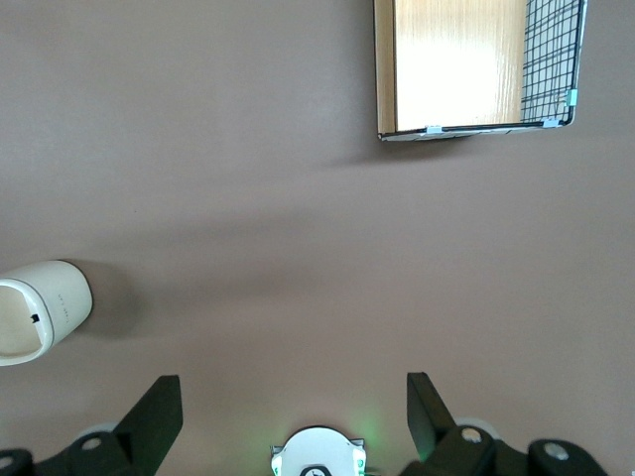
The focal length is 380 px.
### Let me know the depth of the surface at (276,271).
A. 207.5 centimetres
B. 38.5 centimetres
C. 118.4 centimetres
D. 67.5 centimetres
D

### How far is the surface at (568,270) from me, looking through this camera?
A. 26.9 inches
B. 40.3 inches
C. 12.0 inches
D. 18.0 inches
A

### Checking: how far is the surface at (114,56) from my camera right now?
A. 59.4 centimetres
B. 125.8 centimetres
A

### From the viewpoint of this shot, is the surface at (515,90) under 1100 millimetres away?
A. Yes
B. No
A

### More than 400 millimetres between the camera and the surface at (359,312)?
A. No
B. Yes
B

